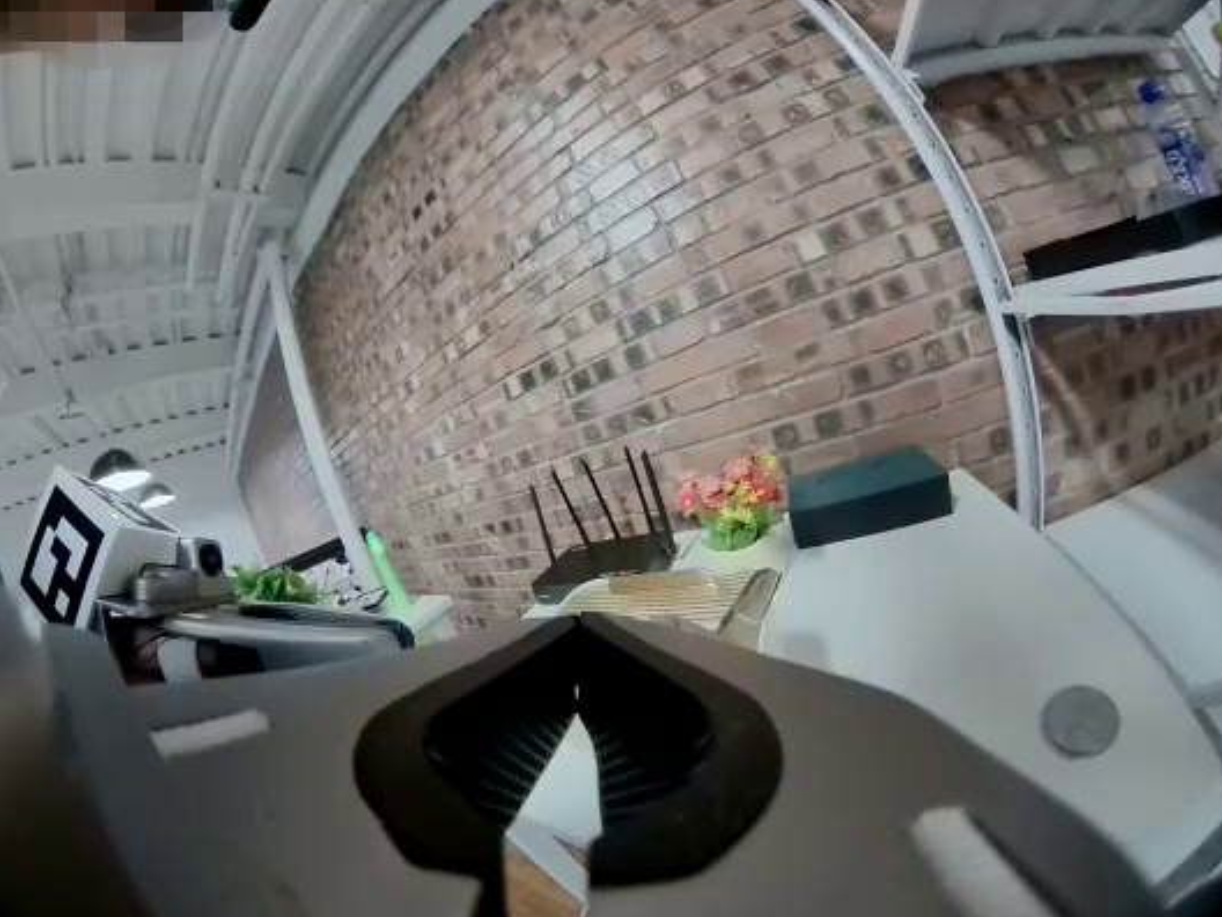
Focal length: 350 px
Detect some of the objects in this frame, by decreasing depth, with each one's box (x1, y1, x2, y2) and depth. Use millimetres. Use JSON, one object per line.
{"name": "black box", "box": [789, 449, 954, 549], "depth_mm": 383}
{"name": "beige striped tray", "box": [560, 570, 754, 630], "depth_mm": 284}

